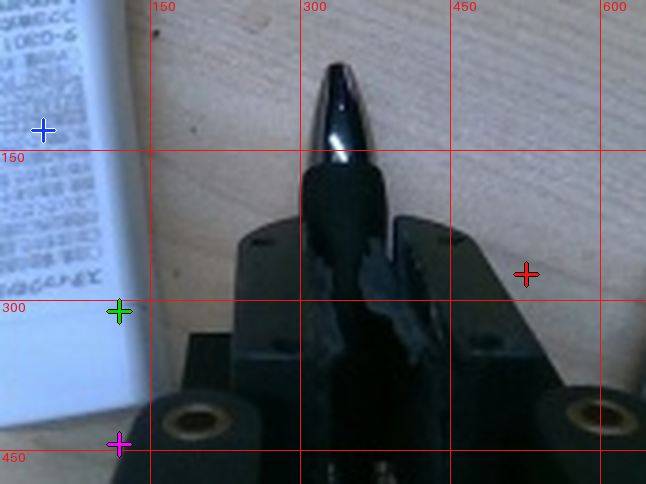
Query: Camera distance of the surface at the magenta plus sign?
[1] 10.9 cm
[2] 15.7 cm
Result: 1
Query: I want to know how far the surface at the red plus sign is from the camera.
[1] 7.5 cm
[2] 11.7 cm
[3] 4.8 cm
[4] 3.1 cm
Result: 2
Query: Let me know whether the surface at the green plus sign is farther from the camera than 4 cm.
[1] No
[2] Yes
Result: 2
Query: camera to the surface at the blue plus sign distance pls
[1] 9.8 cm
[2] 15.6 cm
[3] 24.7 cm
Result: 1
